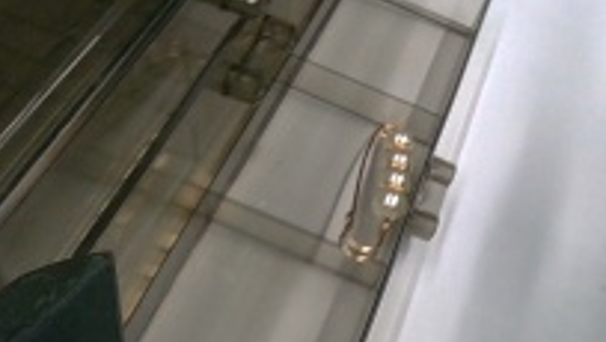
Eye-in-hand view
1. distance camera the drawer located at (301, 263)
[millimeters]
229 mm.
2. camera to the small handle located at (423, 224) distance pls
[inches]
8.8 in.
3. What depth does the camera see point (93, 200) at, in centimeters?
14.8 cm.
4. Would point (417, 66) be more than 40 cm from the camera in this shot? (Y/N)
N.
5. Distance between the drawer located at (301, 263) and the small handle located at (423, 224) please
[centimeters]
4.5 cm.
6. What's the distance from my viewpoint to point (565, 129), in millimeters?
276 mm.
